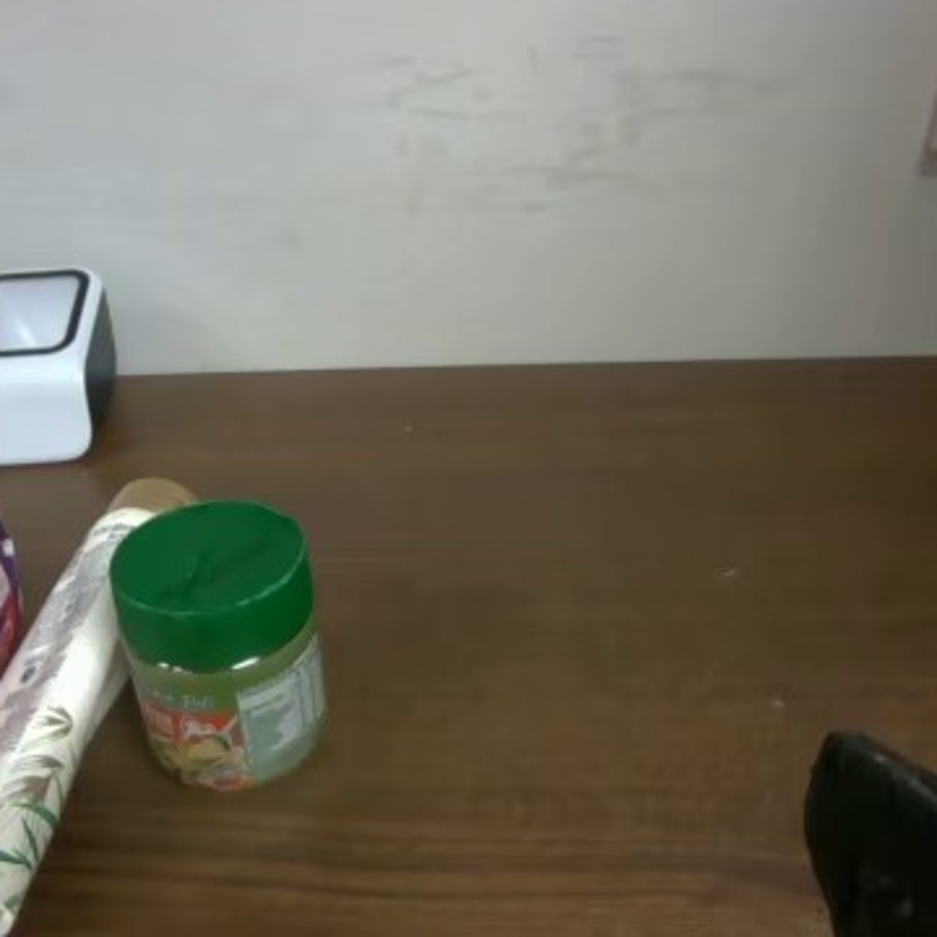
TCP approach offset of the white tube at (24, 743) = 14 centimetres
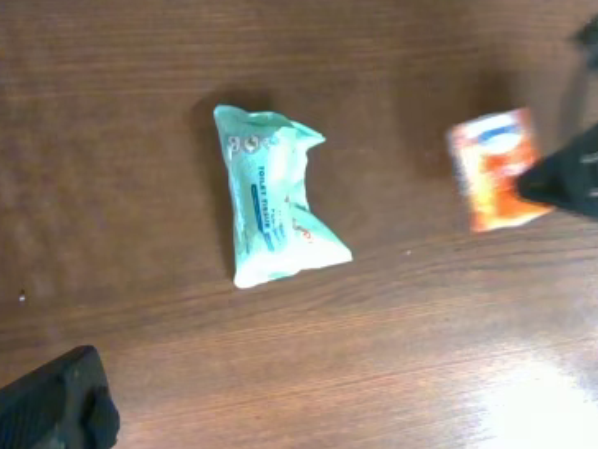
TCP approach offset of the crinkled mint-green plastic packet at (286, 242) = 23 centimetres
